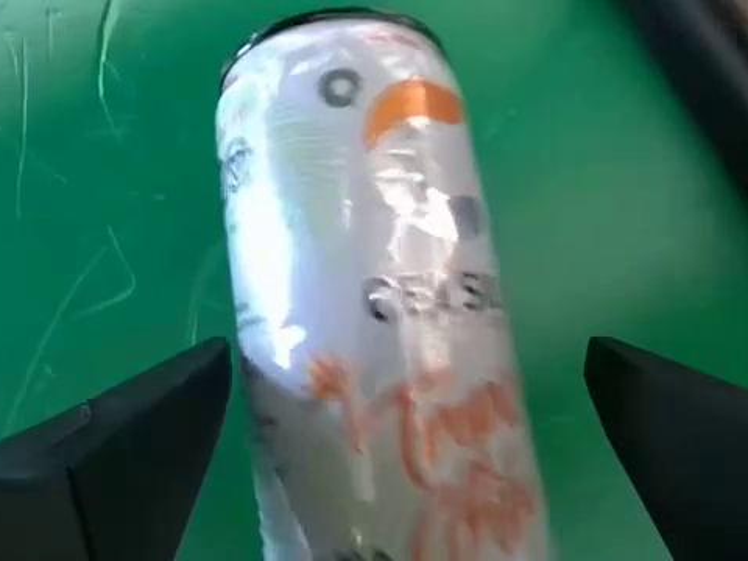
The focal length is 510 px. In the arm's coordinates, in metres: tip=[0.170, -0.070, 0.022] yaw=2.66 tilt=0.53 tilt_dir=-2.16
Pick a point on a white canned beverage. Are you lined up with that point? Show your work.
White canned beverage: pixel (398, 480)
Spot straight below the gripper: (424, 365)
Offset right in the image: about -0.009 m
Offset up in the image: about -0.018 m
Image right, in the arm's axes = (cos(yaw), sin(yaw)) = (cos(2.66), sin(2.66)) = (-0.886, 0.463)
Image up, in the arm's axes = (-sin(yaw), cos(yaw)) = (-0.463, -0.886)
Move = offset right * image right + offset up * image up = -0.009 * (-0.886, 0.463) + (-0.018) * (-0.463, -0.886) = (0.016, 0.012) m
New position = tip + move = (0.170, -0.070) + (0.016, 0.012) = (0.186, -0.058) m
Distance to move = sqrt(0.016^2 + 0.012^2) = 0.02000 m
Lined up (within 0.02 m)? 0.02000 >= 0.02, so no
